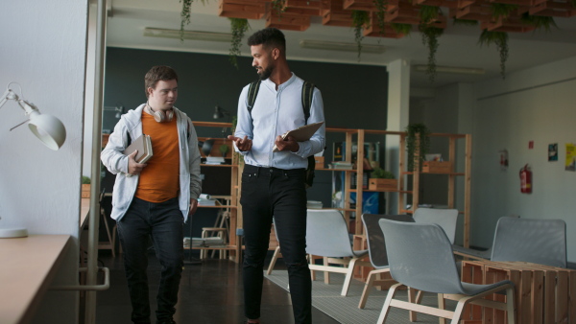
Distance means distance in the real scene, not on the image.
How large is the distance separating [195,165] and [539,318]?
222cm

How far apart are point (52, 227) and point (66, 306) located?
31cm

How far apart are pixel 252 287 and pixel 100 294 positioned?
2.50 meters

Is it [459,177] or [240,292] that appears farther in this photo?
[459,177]

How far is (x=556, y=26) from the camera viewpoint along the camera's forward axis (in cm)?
810

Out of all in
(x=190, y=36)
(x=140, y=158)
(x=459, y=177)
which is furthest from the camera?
(x=459, y=177)

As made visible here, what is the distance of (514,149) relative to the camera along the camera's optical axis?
12.2 metres

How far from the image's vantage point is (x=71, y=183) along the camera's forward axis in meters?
2.52

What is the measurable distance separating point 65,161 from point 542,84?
1039cm

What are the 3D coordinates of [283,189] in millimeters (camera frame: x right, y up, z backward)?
(-22, -140, -3430)

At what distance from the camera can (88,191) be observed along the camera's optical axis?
5.91 meters

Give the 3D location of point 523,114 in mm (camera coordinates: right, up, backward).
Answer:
(4201, 847, -11945)

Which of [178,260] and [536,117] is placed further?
[536,117]

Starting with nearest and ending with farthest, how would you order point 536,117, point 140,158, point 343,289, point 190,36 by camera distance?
point 140,158, point 343,289, point 190,36, point 536,117

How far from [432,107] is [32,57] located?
41.8 feet

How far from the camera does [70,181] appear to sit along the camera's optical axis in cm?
252

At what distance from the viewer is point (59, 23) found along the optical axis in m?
2.52

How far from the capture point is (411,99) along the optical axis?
15.2 meters

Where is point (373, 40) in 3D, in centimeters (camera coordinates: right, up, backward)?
(127, 180, -994)

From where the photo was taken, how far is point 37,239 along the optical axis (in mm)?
2346

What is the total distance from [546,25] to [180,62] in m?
5.57

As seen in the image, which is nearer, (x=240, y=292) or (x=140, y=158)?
(x=140, y=158)

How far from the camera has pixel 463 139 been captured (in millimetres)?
13492
